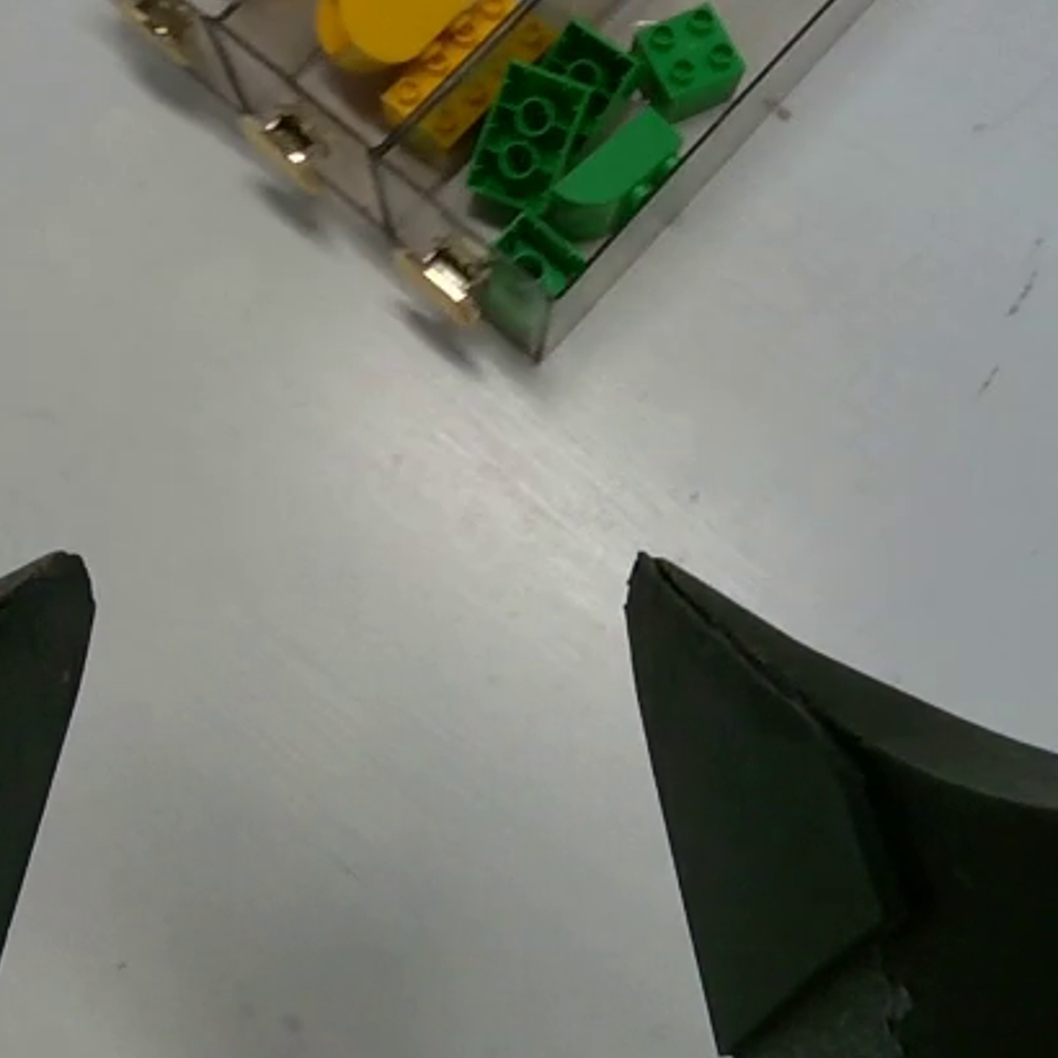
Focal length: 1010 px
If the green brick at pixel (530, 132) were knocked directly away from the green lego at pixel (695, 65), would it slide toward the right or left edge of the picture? left
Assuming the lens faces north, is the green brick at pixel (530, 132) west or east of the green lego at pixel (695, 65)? west
